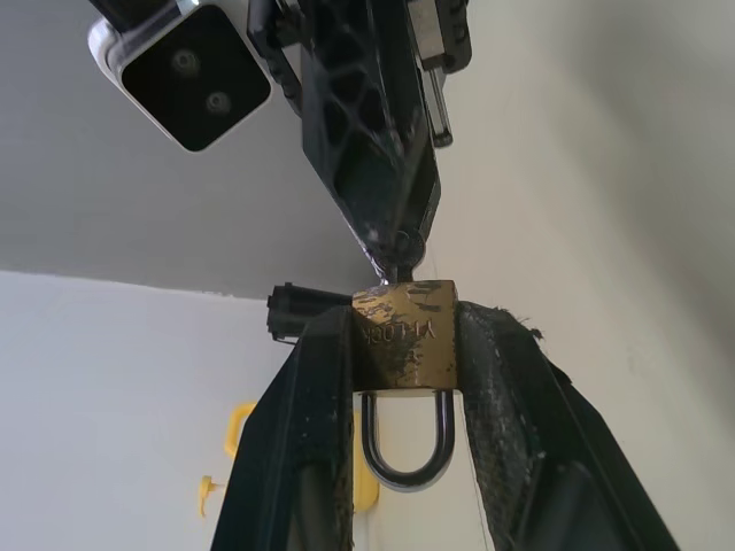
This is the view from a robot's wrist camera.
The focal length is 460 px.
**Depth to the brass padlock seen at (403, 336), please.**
Depth: 95 millimetres.

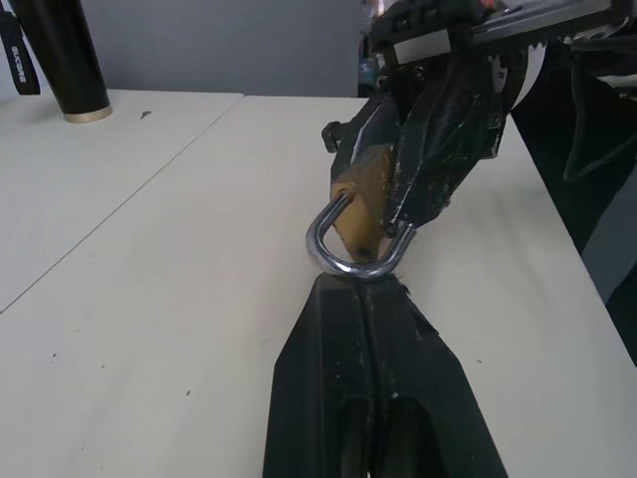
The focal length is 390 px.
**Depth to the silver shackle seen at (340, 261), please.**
Depth: 85 millimetres.

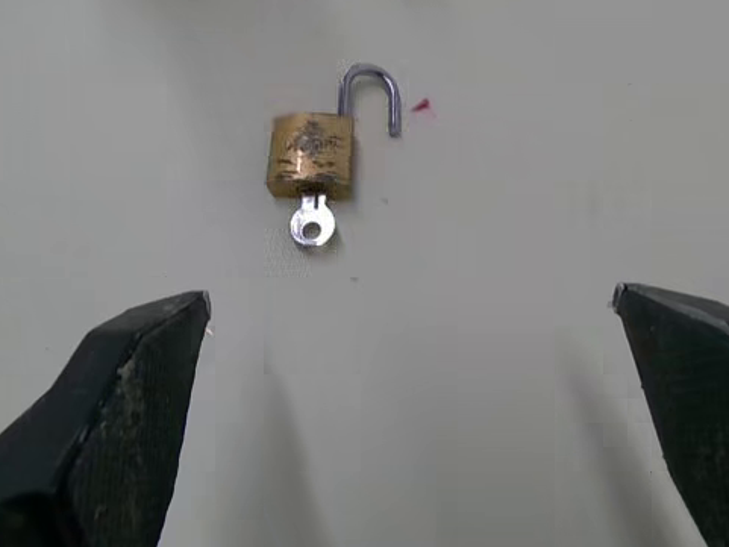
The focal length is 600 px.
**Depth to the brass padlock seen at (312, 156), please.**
Depth: 162 millimetres.

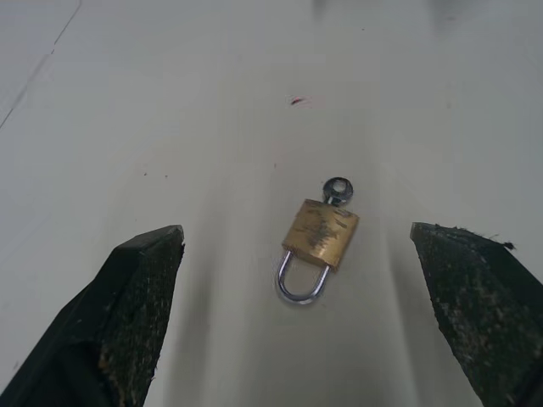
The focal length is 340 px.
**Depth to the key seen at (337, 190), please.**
Depth: 142 millimetres.

